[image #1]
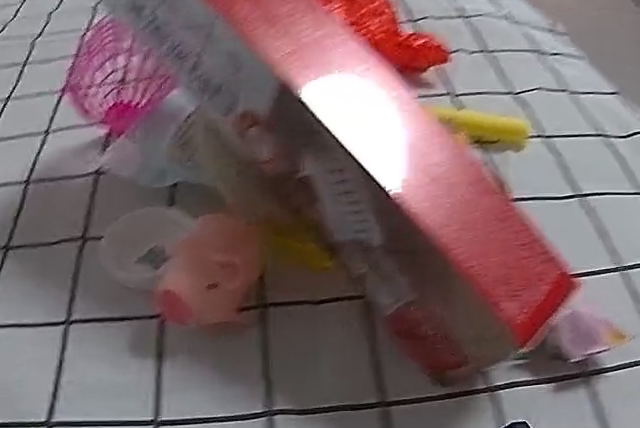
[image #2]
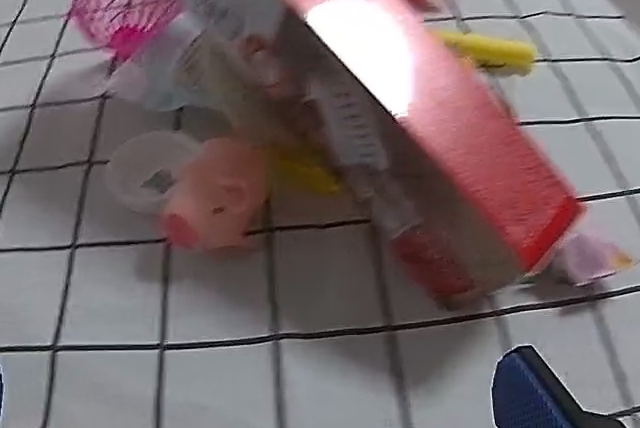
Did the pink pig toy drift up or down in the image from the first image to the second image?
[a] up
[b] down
[a] up
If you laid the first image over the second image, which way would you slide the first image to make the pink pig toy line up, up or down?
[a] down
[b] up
[b] up
